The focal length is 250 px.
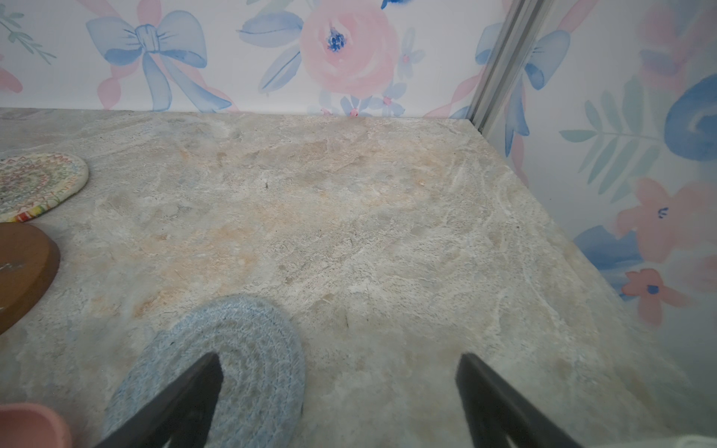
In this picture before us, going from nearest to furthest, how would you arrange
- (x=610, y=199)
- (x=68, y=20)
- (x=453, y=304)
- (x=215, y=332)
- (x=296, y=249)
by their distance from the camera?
(x=215, y=332)
(x=453, y=304)
(x=296, y=249)
(x=610, y=199)
(x=68, y=20)

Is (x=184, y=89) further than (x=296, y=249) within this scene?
Yes

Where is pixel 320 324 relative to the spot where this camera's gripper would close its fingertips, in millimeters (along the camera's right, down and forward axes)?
(-16, 17, 86)

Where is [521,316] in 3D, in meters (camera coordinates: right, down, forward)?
(0.141, 0.068, 0.197)

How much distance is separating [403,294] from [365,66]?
0.328 m

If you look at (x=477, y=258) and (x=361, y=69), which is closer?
(x=477, y=258)

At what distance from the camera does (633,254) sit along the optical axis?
25.6 cm

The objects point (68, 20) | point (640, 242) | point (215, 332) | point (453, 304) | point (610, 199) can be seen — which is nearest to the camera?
point (215, 332)

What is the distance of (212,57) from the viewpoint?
353mm

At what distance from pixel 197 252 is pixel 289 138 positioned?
193 mm

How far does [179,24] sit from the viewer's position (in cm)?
32.6

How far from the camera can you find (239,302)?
0.186 meters

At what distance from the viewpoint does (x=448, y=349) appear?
0.177m

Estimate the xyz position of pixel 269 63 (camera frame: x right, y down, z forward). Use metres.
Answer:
(-0.106, -0.218, 0.366)

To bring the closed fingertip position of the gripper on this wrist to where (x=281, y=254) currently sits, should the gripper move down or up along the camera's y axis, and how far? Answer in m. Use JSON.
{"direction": "up", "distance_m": 0.026}

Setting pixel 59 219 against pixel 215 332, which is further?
pixel 59 219

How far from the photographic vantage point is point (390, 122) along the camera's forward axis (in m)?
0.397

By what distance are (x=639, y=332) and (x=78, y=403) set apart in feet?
1.264

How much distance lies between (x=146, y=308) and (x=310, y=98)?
0.341 m

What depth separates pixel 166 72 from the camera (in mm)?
359

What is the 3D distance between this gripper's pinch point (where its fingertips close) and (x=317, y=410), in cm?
7.6

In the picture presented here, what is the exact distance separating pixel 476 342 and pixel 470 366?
4.43 inches

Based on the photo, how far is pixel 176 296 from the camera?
0.186 m

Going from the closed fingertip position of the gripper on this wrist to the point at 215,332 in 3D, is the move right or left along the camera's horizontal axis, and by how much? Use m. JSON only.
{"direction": "left", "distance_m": 0.086}

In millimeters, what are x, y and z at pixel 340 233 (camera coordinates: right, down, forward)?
(-2, 9, 239)

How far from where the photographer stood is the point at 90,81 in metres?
0.355

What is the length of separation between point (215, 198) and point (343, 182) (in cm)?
13.7
